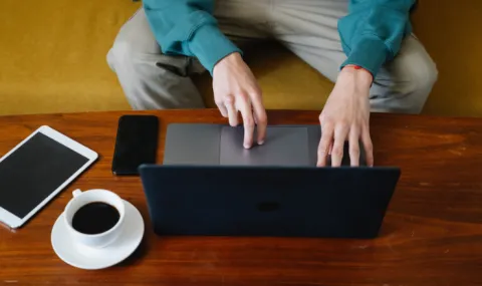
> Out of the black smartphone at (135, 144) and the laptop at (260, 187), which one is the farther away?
black smartphone
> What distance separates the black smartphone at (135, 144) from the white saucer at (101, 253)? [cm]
23.6
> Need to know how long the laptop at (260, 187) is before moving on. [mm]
359
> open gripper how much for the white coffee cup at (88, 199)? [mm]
85
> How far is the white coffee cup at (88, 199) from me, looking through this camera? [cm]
128.9
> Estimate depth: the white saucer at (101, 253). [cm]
128.5
